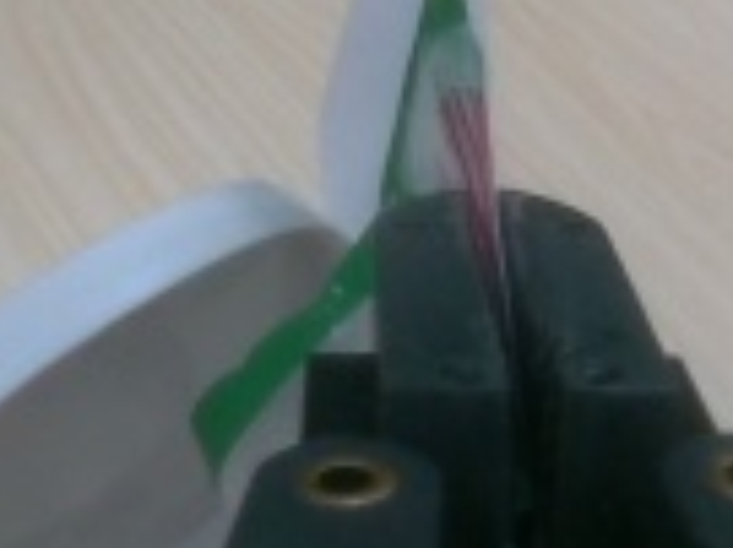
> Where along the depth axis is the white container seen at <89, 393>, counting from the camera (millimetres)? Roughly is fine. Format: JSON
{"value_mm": 142}
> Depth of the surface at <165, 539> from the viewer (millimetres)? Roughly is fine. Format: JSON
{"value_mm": 186}
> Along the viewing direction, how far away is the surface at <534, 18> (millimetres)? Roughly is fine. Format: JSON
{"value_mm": 454}
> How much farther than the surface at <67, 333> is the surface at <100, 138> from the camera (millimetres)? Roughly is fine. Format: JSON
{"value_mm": 262}
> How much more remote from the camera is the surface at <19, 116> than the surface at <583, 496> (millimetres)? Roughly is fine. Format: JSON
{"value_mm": 318}
